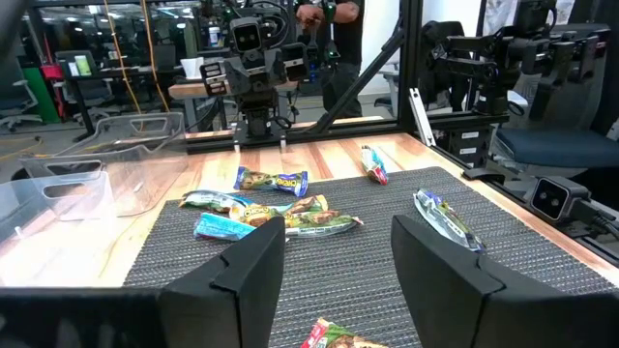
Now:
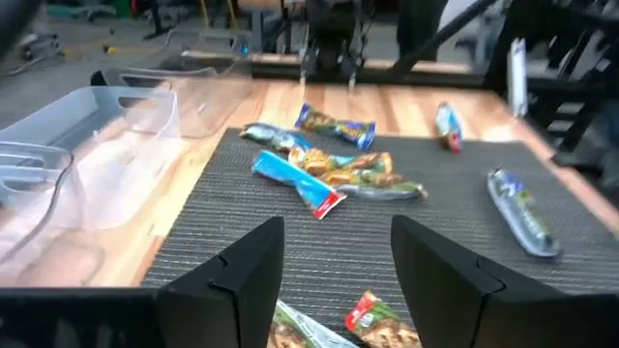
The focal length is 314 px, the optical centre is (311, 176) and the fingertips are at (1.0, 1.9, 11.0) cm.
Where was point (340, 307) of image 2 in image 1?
[298, 342]
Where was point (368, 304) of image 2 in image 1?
[322, 330]
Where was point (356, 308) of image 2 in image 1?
[311, 336]
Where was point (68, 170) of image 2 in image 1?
out of view
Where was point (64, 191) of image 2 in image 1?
out of view
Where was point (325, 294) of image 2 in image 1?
[281, 333]
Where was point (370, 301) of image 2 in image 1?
[324, 326]
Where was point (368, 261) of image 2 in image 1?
[318, 293]
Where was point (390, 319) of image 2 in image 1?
[343, 336]
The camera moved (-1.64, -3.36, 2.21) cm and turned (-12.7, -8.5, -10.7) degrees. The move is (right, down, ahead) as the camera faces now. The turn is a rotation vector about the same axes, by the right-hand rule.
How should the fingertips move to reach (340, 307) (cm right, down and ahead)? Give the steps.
Match in image 1: (298, 342)
Lens distortion: small
Corrected for the turn = (298, 342) rotated by (12.7, 8.5, 10.7) degrees = (322, 261)
Disparity in y = 261 − 307 = -46 px
Pixels from centre = 261 − 176 = 85 px
Depth = (focal length × move down − pixels from centre × move ahead) ÷ disparity = (314 × (-3.36) − 85 × 2.21) ÷ (-46) = (-1055.04 − 187.85) ÷ (-46) = -1242.89 ÷ (-46) = 27.0 cm
Right of the camera = (x − centre x) × depth ÷ focal length = (340 − 311) × 27.0 ÷ 314 = 2.5 cm
Down from the camera = (y − centre y) × depth ÷ focal length = (307 − 176) × 27.0 ÷ 314 = 11.3 cm
Offset = (right, down, depth) − fingertips = (2.5, 11.3, 27.0) − (1.0, 1.9, 11.0) = (1.5, 9.4, 16.0) cm
Between the fingers? no
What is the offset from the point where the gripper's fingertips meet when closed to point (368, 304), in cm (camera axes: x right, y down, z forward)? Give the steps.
Match in image 1: (322, 330)
Lens distortion: small
Corrected for the turn = (322, 330) rotated by (12.7, 8.5, 10.7) degrees = (346, 256)
Disparity in y = 256 − 304 = -48 px
Pixels from centre = 256 − 176 = 80 px
Depth = (focal length × move down − pixels from centre × move ahead) ÷ disparity = (314 × (-3.36) − 80 × 2.21) ÷ (-48) = (-1055.04 − 176.8) ÷ (-48) = -1231.84 ÷ (-48) = 25.7 cm
Right of the camera = (x − centre x) × depth ÷ focal length = (368 − 311) × 25.7 ÷ 314 = 4.7 cm
Down from the camera = (y − centre y) × depth ÷ focal length = (304 − 176) × 25.7 ÷ 314 = 10.5 cm
Offset = (right, down, depth) − fingertips = (4.7, 10.5, 25.7) − (1.0, 1.9, 11.0) = (3.7, 8.6, 14.7) cm
Between the fingers? no
